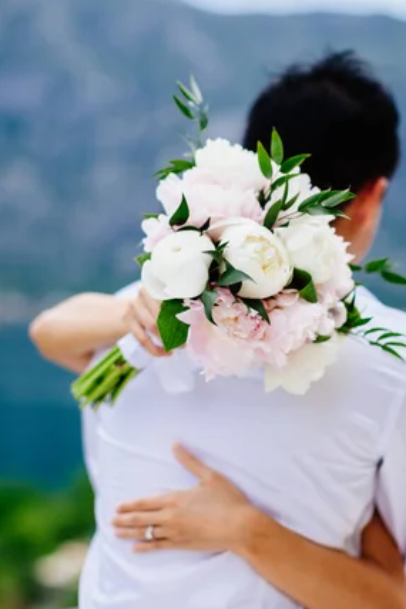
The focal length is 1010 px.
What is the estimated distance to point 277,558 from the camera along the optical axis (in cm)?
99

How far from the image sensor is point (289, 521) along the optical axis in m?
1.03

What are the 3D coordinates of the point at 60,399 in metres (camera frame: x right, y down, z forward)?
(-1.76, 1.17, 12.48)

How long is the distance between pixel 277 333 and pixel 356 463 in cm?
23

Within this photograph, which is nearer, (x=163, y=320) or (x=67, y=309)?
(x=163, y=320)

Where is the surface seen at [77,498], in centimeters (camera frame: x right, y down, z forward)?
(-148, 230, 1198)

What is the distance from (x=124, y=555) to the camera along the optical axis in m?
1.07

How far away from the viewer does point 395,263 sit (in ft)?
3.40

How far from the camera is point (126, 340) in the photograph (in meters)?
1.05

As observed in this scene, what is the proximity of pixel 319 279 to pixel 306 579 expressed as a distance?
1.08 feet

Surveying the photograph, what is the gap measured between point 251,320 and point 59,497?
1163 cm

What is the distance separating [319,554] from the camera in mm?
1022

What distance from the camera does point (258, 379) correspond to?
1.00 meters

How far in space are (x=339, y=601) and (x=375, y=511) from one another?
0.12 metres

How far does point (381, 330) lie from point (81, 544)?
35.8 feet

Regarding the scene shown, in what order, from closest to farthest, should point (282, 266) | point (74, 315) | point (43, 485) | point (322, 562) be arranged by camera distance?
1. point (282, 266)
2. point (322, 562)
3. point (74, 315)
4. point (43, 485)

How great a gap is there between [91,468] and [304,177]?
519 mm

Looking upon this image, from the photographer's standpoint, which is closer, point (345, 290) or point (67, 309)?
point (345, 290)

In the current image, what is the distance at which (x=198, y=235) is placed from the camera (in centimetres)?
85

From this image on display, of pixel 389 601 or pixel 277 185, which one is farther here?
pixel 389 601

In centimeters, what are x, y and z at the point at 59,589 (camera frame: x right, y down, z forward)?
(-155, 308, 1090)

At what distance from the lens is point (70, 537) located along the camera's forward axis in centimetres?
1157

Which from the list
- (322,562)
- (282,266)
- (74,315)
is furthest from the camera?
(74,315)
